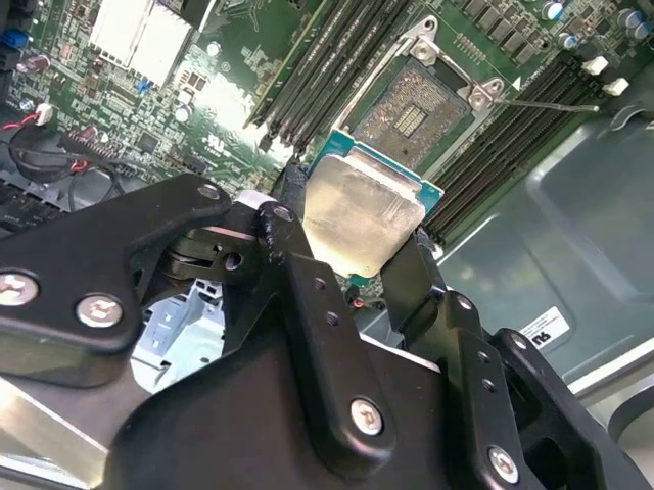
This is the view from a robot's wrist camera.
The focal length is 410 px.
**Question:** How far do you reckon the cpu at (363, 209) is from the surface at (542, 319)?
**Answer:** The distance is about 13.6 cm.

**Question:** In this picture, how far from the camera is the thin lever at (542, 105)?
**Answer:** It's about 24.6 cm away.

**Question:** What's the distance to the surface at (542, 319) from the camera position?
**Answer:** Its depth is about 21.4 cm.

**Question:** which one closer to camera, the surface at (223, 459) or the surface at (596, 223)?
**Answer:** The surface at (223, 459), by the look of it.

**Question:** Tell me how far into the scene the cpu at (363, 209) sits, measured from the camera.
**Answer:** Approximately 14.1 cm.

